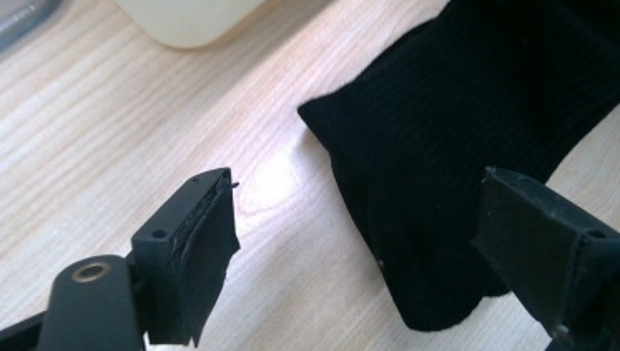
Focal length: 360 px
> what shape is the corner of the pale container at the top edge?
rounded
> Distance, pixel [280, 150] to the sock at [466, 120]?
Approx. 0.085 metres.
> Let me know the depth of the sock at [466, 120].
Approx. 0.160 metres.
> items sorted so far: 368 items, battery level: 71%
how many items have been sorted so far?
368 items have been sorted so far.
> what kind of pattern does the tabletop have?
it has a light wood grain pattern with streaky lines.
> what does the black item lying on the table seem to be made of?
it looks like a soft knitted fabric.
